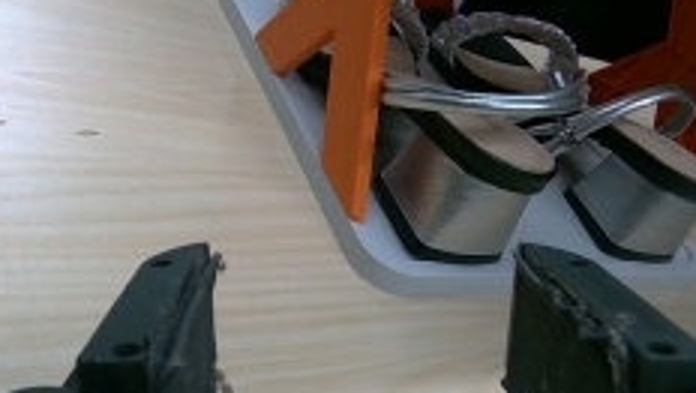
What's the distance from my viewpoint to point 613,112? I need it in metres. approx. 0.328 metres
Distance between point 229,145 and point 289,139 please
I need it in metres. approx. 0.034 metres
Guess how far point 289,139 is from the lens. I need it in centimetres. approx. 32.0 centimetres
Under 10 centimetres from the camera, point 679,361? yes
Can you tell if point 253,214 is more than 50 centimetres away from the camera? no
